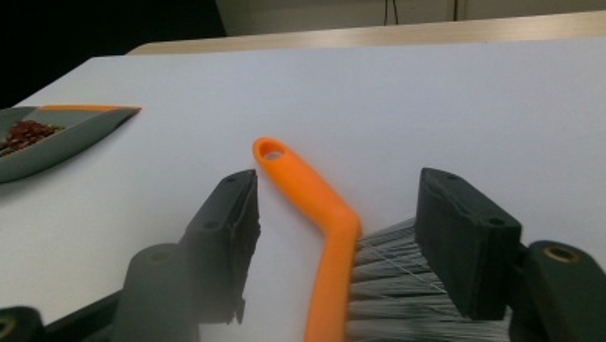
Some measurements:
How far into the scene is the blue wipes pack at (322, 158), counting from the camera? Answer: The camera can't see the blue wipes pack from here.
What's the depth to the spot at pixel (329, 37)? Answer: about 0.439 m
